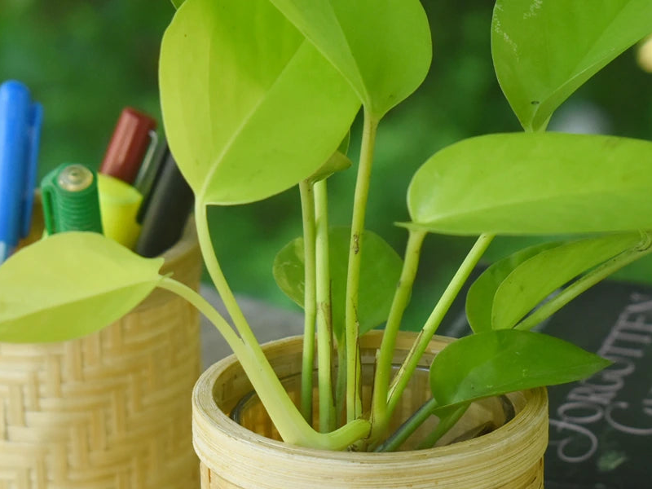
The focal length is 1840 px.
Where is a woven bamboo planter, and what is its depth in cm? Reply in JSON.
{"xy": [50, 459], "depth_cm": 53.2}
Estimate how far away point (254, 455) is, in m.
0.427
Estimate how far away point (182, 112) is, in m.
0.422
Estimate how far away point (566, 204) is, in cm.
38.3
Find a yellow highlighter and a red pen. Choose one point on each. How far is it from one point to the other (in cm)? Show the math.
Yellow highlighter: at (119, 209), depth ≈ 54.8 cm
Red pen: at (128, 144), depth ≈ 55.5 cm
Difference in the image plane ≈ 2.1 cm
Depth difference = 55.5 − 54.8 = 0.7 cm
Total distance = √(difference in the image plane² + depth difference²) = √(2.1² + 0.7²) = 2.2 cm
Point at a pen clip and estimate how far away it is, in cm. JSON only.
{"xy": [31, 166], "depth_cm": 56.0}
